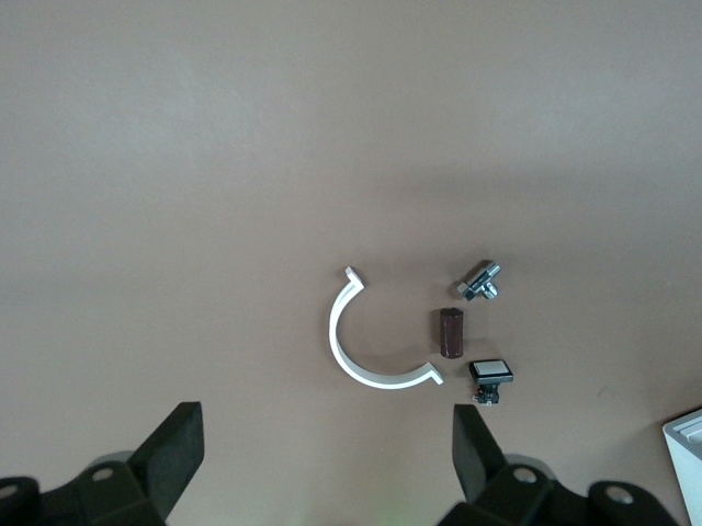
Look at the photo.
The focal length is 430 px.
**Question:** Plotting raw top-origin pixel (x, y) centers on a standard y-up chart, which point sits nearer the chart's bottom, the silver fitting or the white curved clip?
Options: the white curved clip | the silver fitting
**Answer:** the silver fitting

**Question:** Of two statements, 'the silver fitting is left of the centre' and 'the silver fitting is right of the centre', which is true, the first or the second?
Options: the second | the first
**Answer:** the second

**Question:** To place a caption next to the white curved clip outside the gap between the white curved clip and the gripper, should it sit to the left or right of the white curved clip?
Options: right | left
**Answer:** right

